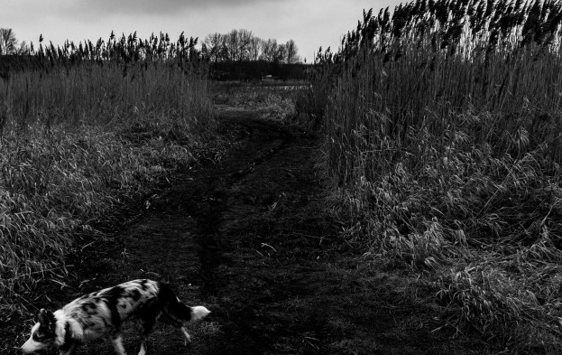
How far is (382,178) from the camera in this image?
572 centimetres

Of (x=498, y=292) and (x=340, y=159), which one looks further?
(x=340, y=159)

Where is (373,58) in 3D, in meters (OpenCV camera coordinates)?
(1.33, -1.71, 6.82)

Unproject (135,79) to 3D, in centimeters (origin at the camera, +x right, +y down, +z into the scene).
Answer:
(-320, -217, 1015)

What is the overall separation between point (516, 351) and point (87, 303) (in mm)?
2892

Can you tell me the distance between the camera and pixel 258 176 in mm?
7593

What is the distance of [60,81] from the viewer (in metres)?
8.80

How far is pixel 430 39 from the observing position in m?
6.78

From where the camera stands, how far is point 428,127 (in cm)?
615

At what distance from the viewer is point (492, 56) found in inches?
263

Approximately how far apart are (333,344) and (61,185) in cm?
379

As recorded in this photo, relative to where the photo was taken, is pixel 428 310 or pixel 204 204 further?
pixel 204 204

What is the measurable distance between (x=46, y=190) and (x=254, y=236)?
2.45m

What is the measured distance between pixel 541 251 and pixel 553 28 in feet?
11.8

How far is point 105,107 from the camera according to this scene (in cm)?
879

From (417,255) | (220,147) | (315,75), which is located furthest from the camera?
(315,75)

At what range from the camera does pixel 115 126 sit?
843 centimetres

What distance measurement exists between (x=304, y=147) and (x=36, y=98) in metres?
5.15

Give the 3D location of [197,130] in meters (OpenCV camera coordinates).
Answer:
(-1.85, -1.03, 10.20)

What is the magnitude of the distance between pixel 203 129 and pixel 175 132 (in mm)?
1210

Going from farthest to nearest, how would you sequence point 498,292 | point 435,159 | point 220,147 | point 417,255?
point 220,147 > point 435,159 > point 417,255 > point 498,292

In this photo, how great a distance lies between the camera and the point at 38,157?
5.59m
